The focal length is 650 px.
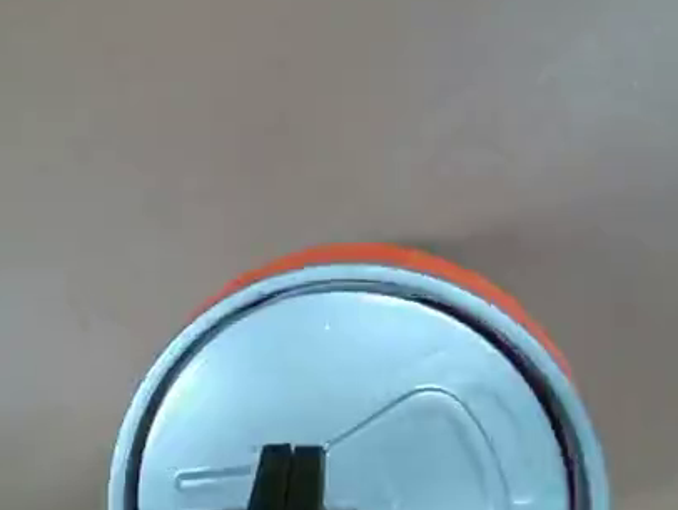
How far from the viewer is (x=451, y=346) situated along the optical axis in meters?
0.207

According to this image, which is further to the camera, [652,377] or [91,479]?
[91,479]

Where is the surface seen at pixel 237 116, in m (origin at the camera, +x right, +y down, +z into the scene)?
(-0.067, -0.091, 0.424)

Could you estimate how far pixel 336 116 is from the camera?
41.9 centimetres

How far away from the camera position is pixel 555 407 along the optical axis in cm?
20.6

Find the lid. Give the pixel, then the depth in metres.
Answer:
(364, 408), 0.208 metres

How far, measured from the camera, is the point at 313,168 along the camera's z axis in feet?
1.377

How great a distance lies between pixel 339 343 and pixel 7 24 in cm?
37.4

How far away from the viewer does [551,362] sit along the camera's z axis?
0.671 ft

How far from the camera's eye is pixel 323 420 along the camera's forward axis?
20.8 cm

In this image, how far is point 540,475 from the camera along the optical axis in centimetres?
20.6

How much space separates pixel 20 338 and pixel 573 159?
1.254 ft

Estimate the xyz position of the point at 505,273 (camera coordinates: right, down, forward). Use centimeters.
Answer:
(10.5, 1.2, 40.8)

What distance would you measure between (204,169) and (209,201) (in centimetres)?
2.1

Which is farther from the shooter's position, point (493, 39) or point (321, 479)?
point (493, 39)

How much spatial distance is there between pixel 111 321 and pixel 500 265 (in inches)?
10.12

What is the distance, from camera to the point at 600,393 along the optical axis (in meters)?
0.403
